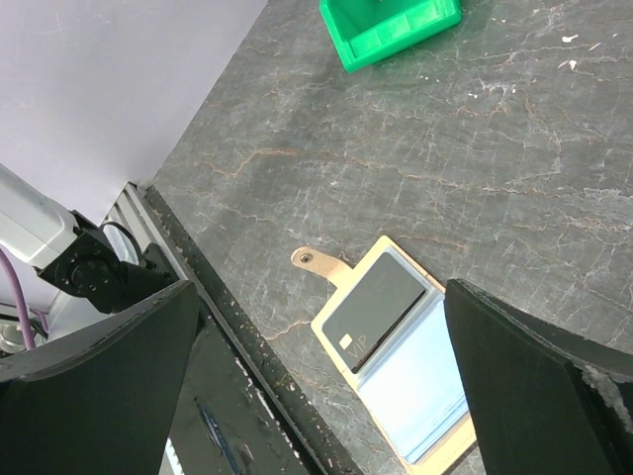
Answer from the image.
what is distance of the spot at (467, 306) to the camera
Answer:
12.6 cm.
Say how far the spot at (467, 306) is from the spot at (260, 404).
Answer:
30.2 cm.
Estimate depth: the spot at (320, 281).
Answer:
39.2 cm.
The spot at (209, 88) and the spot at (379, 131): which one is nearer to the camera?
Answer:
The spot at (379, 131).
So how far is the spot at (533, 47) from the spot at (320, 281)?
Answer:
26.1 cm.
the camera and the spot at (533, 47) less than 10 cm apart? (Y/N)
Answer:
N.
